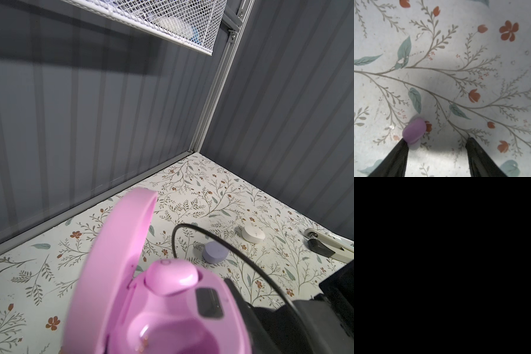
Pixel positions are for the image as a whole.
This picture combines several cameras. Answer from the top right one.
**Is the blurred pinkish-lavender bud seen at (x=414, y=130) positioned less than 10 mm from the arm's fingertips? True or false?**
False.

